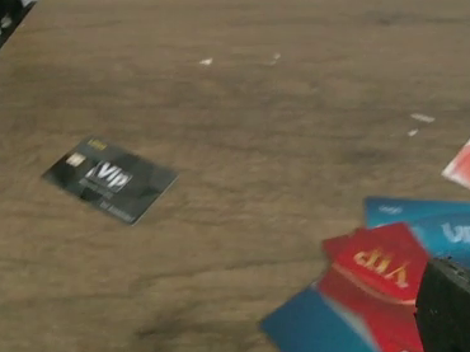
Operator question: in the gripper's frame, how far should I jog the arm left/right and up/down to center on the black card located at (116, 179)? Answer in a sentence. It's 4.8 cm left and 11.7 cm down.
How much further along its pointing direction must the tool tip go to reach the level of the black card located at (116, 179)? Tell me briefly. 22.5 cm forward.
